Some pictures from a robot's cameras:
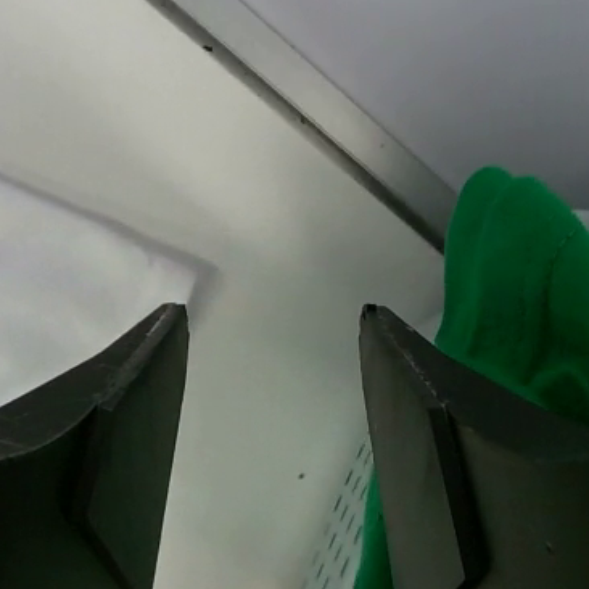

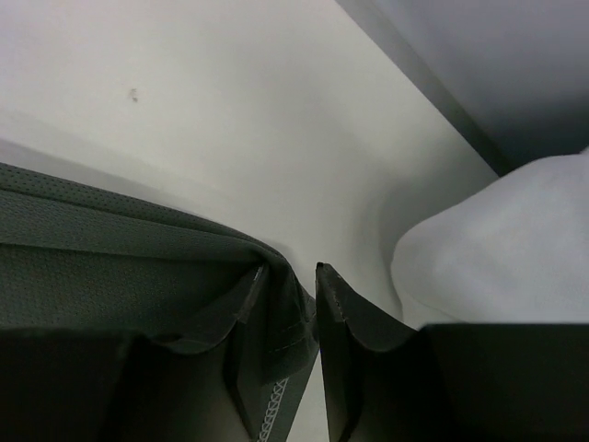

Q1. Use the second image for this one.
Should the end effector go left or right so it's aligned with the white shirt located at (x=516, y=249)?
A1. Right

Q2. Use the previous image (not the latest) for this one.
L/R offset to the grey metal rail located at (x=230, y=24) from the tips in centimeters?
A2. 1.8 cm to the left

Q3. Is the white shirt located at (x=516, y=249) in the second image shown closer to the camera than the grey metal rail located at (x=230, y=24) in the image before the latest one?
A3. Yes

